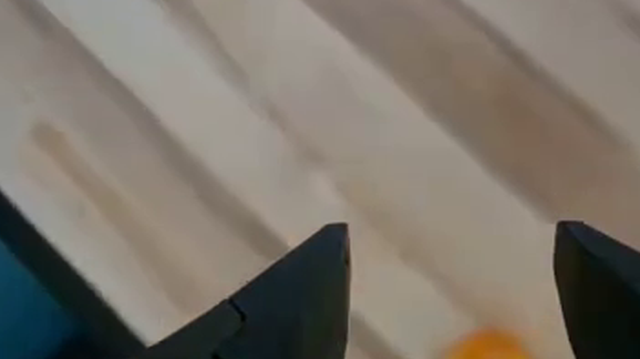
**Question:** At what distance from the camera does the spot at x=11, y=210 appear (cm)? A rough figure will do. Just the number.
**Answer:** 33

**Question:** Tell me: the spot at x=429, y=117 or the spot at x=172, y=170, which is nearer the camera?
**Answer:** spot at x=429, y=117

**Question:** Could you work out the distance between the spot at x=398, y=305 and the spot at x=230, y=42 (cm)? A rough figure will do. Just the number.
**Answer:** 14

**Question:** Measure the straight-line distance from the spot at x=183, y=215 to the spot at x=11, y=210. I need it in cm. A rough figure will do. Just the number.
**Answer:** 10

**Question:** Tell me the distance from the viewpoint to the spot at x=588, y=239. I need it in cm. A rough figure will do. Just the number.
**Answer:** 9

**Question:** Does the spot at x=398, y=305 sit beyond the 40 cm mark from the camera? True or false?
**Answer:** false

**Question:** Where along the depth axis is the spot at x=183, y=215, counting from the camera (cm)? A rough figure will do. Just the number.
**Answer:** 30

